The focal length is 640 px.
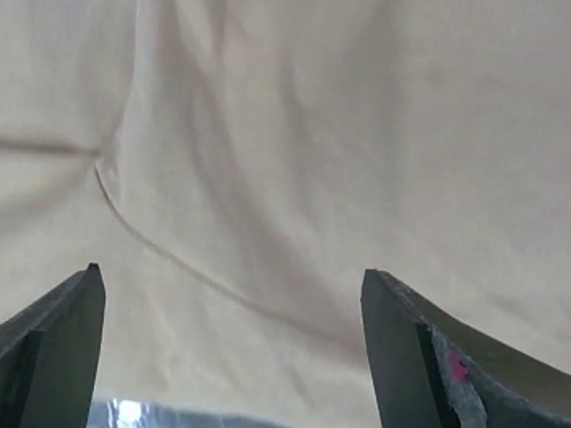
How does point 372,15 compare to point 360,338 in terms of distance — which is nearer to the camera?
point 372,15

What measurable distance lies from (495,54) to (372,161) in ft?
0.17

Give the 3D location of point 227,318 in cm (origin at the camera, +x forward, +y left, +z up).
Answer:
(23.6, 2.2, -3.9)

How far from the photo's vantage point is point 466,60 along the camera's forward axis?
213 mm

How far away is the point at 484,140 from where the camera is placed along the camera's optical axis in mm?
218

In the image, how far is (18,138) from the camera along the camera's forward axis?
0.23 metres

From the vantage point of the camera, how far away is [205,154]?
0.22m

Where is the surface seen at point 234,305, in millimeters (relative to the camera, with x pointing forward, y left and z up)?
(235, 19, -34)

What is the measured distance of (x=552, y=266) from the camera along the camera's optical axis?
226 millimetres

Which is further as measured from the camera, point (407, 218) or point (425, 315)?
point (407, 218)

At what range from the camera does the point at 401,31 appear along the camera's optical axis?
0.695ft

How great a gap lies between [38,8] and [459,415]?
19.5 centimetres

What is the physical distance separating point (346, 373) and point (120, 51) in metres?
0.14

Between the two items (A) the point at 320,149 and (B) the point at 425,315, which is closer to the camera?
(B) the point at 425,315

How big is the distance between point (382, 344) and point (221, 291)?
0.11 metres

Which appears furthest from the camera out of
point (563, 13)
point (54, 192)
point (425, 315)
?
point (54, 192)

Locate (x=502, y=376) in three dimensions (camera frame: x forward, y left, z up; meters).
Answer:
(0.087, -0.029, -0.022)

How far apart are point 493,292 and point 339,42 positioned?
10.2cm

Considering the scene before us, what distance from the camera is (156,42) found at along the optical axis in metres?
0.21

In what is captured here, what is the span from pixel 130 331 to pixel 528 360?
173mm

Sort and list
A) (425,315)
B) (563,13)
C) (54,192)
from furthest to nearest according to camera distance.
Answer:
(54,192), (563,13), (425,315)

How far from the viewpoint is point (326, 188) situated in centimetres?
22.4

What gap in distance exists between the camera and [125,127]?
0.22 m
